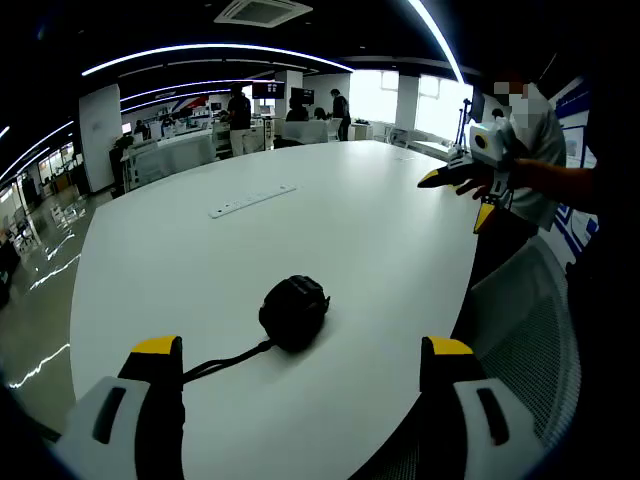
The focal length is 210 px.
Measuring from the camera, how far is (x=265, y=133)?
117.64 inches

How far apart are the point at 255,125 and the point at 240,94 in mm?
754

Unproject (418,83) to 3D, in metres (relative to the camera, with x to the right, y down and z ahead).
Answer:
(2.793, -4.110, 3.810)

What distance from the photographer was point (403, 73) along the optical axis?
12.917 feet

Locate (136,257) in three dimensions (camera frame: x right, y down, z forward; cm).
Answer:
(-41.1, 3.9, 36.7)

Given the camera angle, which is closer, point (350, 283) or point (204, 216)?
point (350, 283)

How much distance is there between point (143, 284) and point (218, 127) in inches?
116.58

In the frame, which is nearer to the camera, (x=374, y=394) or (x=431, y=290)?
(x=374, y=394)

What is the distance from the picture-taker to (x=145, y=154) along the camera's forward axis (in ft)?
2.509

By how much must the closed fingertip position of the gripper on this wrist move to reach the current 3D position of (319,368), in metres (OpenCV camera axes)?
(0.006, 0.104, 0.116)

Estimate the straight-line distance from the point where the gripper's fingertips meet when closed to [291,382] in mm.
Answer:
155

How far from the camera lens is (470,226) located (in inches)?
21.96

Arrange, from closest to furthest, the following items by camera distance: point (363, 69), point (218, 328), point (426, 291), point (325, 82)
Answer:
point (218, 328) → point (426, 291) → point (363, 69) → point (325, 82)

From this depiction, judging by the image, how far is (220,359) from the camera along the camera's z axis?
0.225 m

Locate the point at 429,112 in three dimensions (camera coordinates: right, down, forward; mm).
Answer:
(3041, -3309, 4054)

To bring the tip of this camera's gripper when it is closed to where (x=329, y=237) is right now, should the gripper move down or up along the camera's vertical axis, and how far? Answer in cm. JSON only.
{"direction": "up", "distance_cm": 6.6}

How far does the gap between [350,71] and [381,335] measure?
7.072 meters

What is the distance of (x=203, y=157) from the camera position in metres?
0.962

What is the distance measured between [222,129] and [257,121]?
0.786m

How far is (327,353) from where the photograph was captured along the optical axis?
9.85 inches

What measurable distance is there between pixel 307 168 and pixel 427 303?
740 millimetres

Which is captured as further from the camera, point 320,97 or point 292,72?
point 320,97

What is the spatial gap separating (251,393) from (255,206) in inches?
18.73

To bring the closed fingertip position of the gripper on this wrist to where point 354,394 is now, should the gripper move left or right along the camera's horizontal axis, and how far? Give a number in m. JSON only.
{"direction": "right", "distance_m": 0.049}

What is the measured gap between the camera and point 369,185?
752 millimetres

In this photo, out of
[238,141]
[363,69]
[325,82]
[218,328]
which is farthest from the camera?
[325,82]

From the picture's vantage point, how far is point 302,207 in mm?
575
